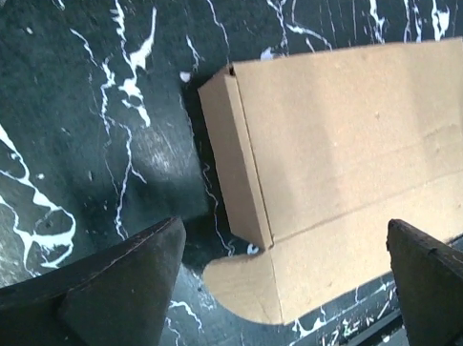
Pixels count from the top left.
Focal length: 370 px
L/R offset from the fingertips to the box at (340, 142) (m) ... 0.031 to the right
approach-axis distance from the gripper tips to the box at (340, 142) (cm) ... 7.1
